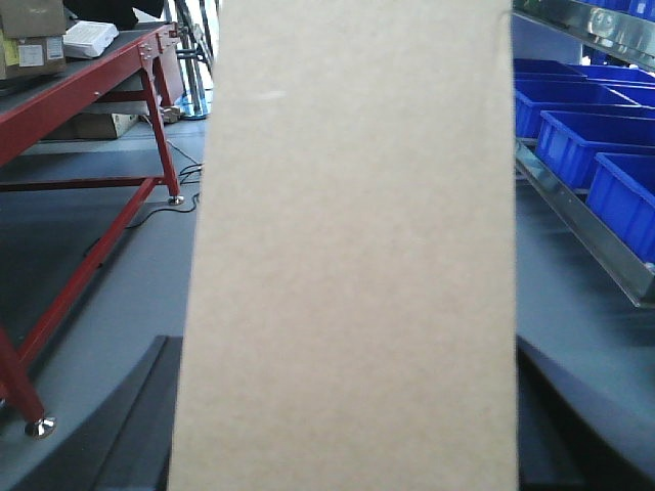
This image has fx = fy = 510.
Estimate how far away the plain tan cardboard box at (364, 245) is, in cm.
7.7
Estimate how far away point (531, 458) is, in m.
0.076
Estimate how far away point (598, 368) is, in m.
1.366
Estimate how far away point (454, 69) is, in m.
0.081
